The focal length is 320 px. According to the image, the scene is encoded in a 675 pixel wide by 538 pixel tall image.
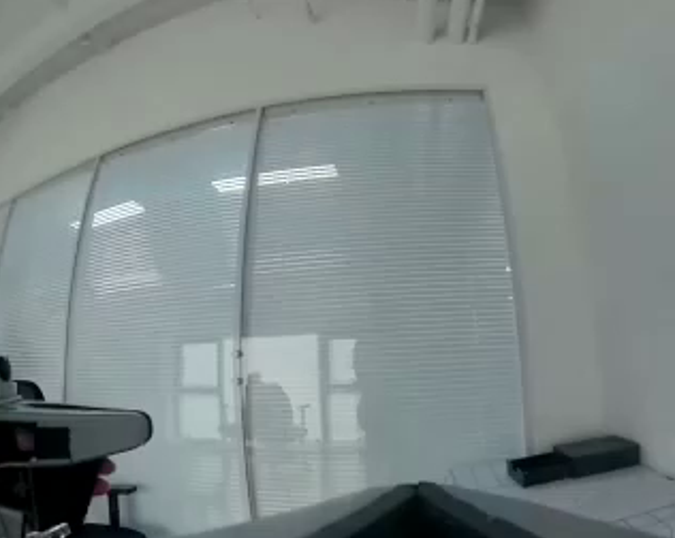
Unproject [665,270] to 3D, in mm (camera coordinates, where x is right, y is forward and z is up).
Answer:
(829, 572, 40)

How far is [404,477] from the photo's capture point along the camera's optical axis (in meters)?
0.960

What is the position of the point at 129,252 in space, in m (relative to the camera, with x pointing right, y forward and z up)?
(-0.997, 1.512, 0.103)

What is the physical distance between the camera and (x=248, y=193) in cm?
142.7

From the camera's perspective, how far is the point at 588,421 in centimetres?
82.5

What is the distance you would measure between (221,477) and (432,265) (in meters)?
1.157

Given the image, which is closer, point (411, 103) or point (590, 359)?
point (590, 359)

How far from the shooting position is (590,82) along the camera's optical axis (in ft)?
2.931

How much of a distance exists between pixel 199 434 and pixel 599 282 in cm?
162.1

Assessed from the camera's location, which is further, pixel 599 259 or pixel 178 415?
pixel 178 415

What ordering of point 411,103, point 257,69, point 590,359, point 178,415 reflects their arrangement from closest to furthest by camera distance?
point 590,359 < point 178,415 < point 411,103 < point 257,69

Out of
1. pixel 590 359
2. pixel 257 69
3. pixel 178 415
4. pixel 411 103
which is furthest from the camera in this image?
pixel 257 69

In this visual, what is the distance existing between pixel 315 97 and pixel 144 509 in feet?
6.586

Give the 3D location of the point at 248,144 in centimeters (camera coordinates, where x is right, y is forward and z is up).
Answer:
(-41.6, 151.6, 57.5)

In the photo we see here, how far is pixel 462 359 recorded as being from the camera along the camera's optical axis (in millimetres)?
1039

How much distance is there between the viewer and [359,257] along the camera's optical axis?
1239 millimetres

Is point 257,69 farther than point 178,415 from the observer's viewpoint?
Yes

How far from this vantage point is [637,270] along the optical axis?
2.259 ft

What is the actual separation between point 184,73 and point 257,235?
128.2 cm

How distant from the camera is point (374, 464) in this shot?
100.0 cm

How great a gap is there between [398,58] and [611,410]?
70.86 inches

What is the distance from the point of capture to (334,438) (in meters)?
1.062

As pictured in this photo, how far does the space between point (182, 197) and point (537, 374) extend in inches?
65.90
